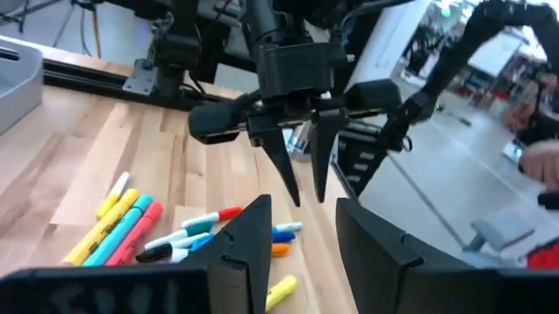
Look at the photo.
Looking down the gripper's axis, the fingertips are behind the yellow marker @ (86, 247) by 14.5 centimetres.
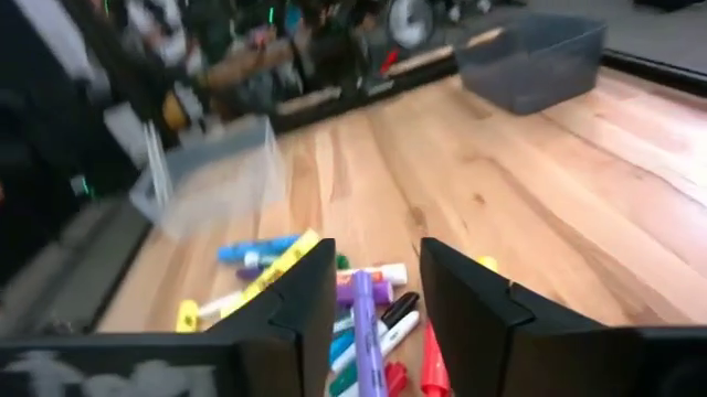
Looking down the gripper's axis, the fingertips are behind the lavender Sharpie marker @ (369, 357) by 10.0 centimetres.
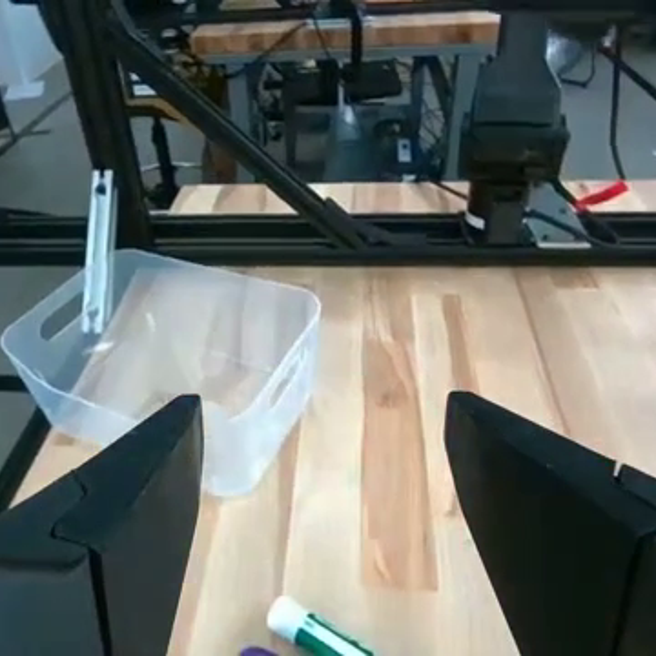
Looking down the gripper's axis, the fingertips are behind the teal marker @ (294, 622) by 13.4 centimetres.
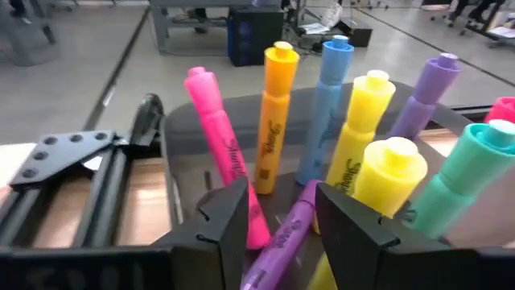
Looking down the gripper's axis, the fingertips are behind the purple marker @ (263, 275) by 1.4 centimetres.
